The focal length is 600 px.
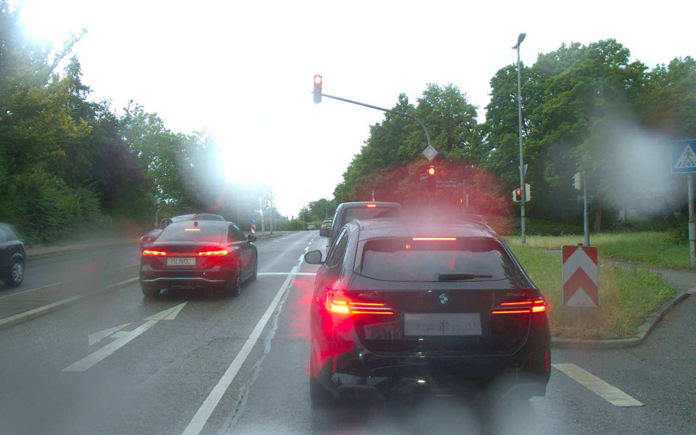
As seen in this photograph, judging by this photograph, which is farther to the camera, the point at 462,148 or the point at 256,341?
the point at 462,148

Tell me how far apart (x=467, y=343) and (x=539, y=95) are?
47831 millimetres

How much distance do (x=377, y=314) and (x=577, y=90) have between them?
4469cm

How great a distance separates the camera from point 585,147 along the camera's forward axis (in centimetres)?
1971

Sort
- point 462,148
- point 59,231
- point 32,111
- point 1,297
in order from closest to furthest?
1. point 1,297
2. point 32,111
3. point 59,231
4. point 462,148

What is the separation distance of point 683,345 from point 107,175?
1485 inches

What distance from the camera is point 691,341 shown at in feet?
23.5

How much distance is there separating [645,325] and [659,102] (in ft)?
44.5

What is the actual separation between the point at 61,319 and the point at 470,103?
185 ft

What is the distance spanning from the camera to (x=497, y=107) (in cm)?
5209

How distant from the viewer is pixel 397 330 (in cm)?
415

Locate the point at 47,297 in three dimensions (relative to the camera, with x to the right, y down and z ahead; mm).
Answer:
(-5213, 1332, 10409)

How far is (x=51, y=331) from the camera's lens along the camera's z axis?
8.11 meters

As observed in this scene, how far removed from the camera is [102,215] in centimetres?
3718

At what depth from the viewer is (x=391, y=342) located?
4.19m

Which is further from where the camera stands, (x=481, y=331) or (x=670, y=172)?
(x=670, y=172)

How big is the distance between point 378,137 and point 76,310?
194 feet

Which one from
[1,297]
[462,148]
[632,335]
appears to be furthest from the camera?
[462,148]

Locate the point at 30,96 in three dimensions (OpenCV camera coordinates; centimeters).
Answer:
(-1365, -495, 2576)

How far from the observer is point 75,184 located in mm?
36282

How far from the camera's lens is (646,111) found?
60.0 feet

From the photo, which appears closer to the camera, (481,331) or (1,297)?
(481,331)

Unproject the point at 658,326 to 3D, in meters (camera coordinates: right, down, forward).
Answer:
(4.15, 1.39, 7.96)
